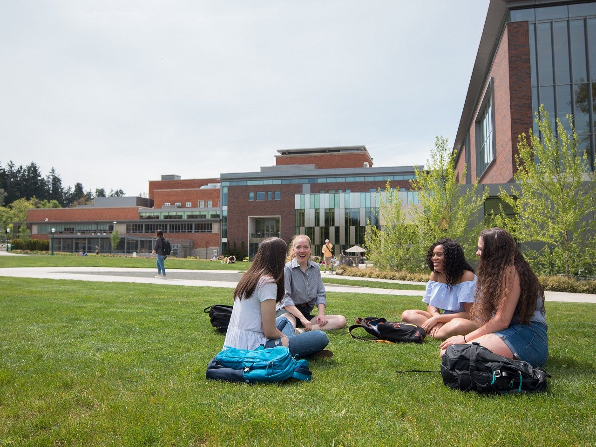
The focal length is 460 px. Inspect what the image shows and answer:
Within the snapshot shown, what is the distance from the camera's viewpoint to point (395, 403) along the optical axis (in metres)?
3.24

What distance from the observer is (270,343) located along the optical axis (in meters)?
4.21

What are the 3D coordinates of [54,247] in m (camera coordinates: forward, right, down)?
(68.89, -36.44, 3.59)

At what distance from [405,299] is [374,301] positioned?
41.3 inches

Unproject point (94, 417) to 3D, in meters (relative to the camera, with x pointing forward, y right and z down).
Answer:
(2.97, -1.32, 1.26)

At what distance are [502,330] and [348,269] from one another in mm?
19806

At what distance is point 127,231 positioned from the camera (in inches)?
2858

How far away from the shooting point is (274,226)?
5842 centimetres

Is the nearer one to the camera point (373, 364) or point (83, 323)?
point (373, 364)

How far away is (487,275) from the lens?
436 centimetres

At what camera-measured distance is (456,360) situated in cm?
365

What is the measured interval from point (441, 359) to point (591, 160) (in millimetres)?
21392

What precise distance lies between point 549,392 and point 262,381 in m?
2.25

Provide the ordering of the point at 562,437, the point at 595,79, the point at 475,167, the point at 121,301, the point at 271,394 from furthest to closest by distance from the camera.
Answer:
1. the point at 475,167
2. the point at 595,79
3. the point at 121,301
4. the point at 271,394
5. the point at 562,437

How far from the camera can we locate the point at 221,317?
621 centimetres

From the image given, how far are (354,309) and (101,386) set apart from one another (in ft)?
18.9

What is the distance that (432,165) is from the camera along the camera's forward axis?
65.5ft

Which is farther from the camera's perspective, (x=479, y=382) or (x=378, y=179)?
(x=378, y=179)

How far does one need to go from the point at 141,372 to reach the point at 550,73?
24.1 m

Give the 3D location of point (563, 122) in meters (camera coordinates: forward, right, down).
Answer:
(22.18, 13.00, -4.95)

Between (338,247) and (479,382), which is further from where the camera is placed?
(338,247)

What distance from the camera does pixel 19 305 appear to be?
8407 millimetres

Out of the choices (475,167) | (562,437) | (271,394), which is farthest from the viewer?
(475,167)
